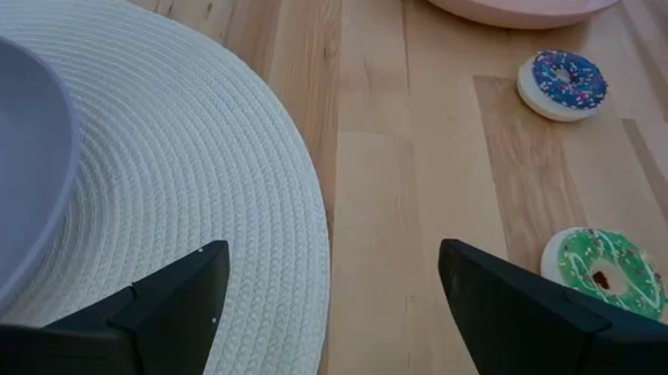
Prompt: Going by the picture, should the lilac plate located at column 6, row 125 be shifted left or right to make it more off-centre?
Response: Left.

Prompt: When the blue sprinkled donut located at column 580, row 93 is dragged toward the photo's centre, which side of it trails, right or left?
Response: Right.

